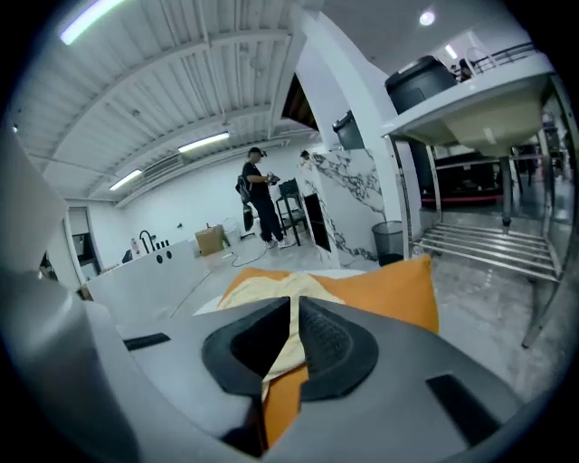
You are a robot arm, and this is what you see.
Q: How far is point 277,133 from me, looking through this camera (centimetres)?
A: approx. 333.6 centimetres
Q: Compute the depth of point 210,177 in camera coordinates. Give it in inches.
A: approx. 141.2 inches
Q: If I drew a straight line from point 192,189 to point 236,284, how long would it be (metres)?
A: approx. 4.425 metres
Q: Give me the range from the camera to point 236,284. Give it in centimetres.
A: approx. 38.6 centimetres
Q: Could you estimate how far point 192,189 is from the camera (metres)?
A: approx. 3.489 metres
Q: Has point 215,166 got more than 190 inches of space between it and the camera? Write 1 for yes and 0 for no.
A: 0
